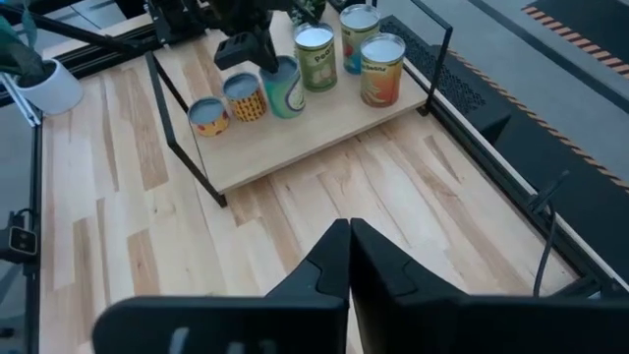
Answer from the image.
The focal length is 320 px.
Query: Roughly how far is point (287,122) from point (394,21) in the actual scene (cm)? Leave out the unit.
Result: 81.0
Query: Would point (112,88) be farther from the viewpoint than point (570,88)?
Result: no
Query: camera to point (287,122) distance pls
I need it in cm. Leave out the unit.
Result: 56.5
